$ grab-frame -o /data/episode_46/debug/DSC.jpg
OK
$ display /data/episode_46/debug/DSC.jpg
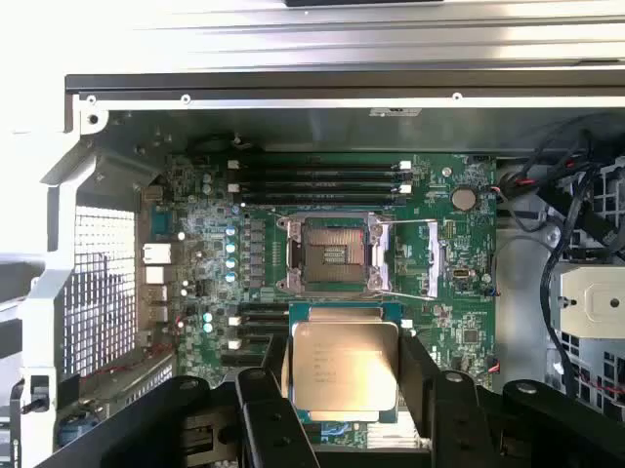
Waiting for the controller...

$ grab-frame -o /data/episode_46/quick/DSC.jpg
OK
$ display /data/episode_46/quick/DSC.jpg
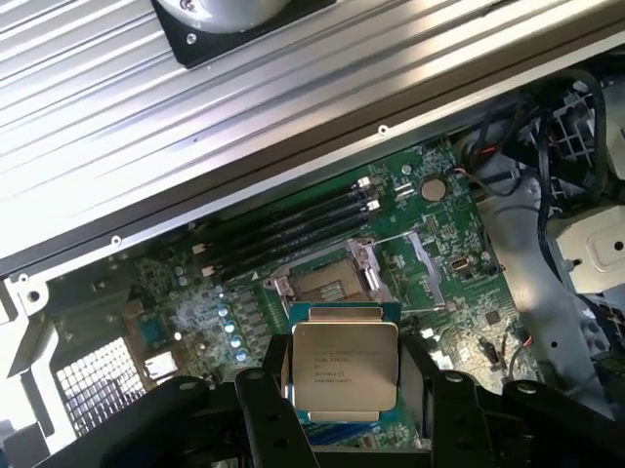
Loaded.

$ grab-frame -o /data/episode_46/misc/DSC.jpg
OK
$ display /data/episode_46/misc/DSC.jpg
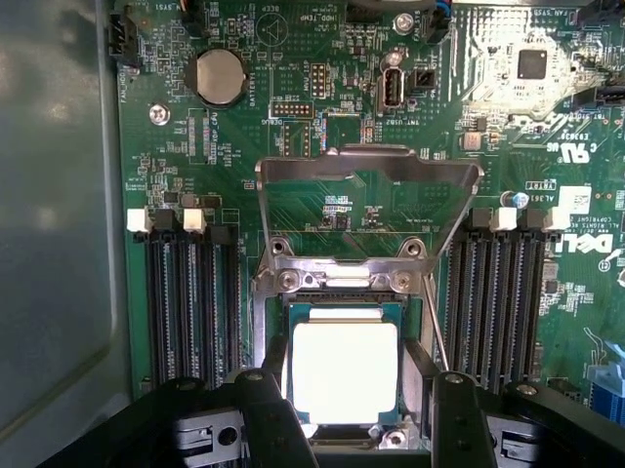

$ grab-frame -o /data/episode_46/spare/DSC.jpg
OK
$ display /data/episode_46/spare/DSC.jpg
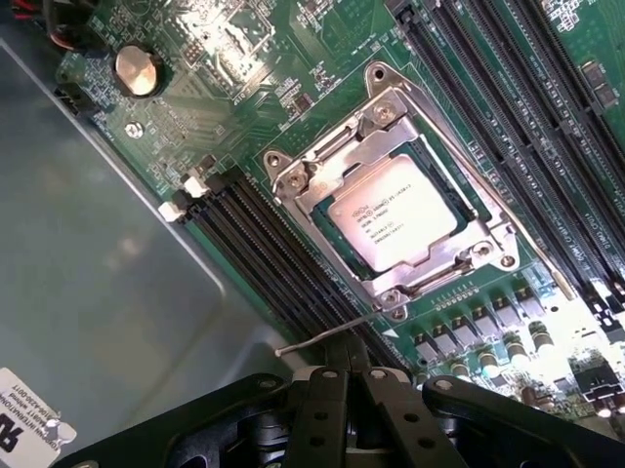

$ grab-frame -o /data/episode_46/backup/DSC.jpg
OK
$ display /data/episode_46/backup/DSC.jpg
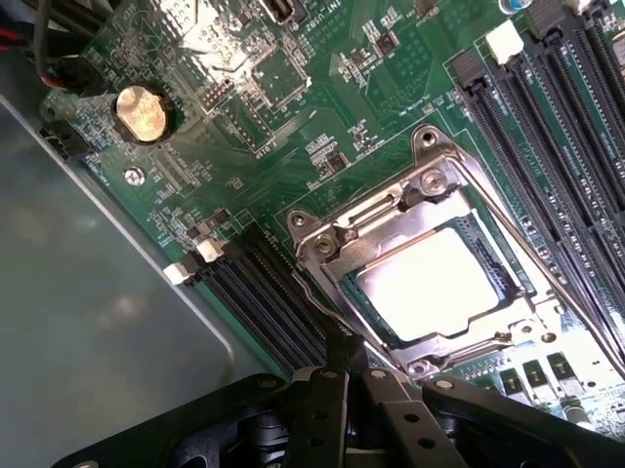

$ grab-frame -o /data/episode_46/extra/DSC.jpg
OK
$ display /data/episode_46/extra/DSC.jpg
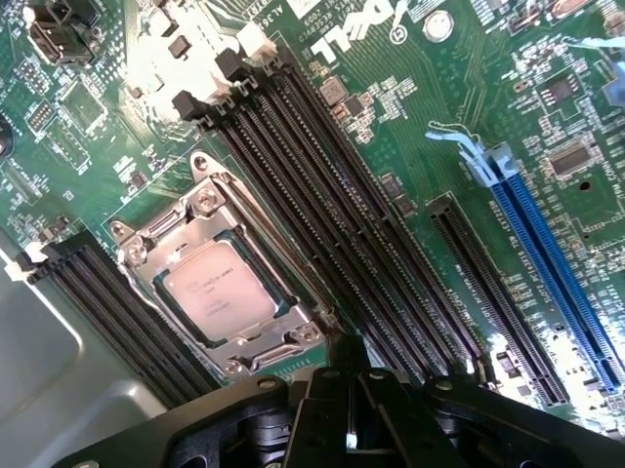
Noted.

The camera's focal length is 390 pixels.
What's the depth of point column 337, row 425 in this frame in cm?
Approx. 8.2 centimeters.
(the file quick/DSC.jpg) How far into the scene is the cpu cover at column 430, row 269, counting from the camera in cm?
Approx. 32.8 centimeters.
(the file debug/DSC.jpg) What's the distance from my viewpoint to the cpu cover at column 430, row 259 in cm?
Approx. 33.9 centimeters.
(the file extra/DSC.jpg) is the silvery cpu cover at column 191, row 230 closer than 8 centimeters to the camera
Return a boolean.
False
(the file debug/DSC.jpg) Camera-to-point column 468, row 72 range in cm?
Approx. 18.8 centimeters.
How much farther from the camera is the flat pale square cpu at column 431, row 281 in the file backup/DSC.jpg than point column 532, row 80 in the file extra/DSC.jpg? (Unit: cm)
3.2 centimeters.
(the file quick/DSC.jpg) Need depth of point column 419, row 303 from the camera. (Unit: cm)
Approx. 32.9 centimeters.
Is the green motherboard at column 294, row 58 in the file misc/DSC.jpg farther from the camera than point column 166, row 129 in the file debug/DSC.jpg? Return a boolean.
False
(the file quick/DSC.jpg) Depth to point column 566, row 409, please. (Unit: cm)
Approx. 8.9 centimeters.
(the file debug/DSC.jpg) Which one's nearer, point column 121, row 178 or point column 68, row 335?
Point column 68, row 335.
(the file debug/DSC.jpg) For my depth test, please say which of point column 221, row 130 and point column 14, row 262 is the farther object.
Point column 14, row 262.
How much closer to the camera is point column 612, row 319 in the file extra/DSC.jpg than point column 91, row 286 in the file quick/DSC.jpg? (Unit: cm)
10.8 centimeters.
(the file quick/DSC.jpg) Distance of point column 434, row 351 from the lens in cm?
Approx. 32.0 centimeters.
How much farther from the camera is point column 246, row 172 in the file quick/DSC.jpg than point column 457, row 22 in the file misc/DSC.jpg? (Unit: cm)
3.2 centimeters.
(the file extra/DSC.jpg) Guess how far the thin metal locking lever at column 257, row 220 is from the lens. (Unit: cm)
Approx. 14.8 centimeters.
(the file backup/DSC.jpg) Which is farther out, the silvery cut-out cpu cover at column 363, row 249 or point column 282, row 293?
Point column 282, row 293.
